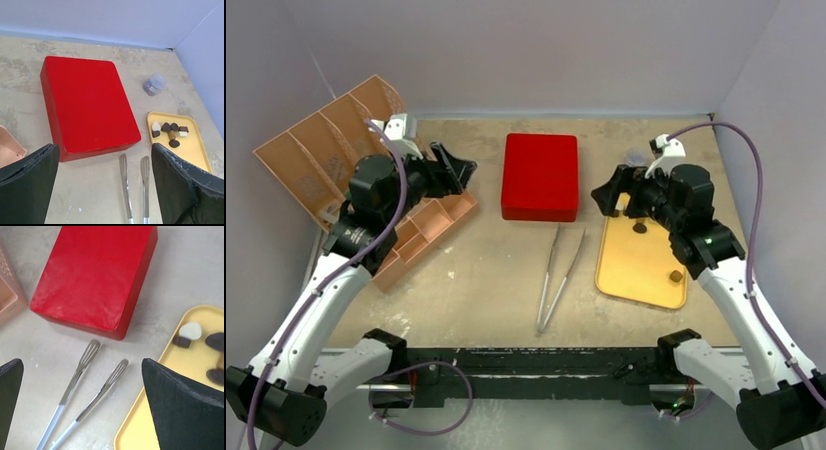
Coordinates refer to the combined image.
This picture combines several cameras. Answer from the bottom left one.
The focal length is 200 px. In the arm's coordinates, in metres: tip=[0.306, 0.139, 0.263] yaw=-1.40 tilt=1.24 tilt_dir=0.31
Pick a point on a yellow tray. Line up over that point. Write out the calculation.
Yellow tray: at (139, 427)
Going straight down, the gripper lands at: (135, 389)
Error right in the image ~ 0.002 m
Error up in the image ~ -0.064 m
Image right, in the arm's axes = (cos(yaw), sin(yaw)) = (cos(-1.40), sin(-1.40)) = (0.170, -0.985)
Image up, in the arm's axes = (-sin(yaw), cos(yaw)) = (0.985, 0.170)
Move = error right * image right + error up * image up = 0.002 * (0.170, -0.985) + (-0.064) * (0.985, 0.170) = (-0.063, -0.013) m
New position = tip + move = (0.306, 0.139) + (-0.063, -0.013) = (0.243, 0.126) m
Length of the move = sqrt((-0.063)**2 + (-0.013)**2) = 0.064 m
Lined up before the move (within 0.02 m)? 0.064 >= 0.02, so no
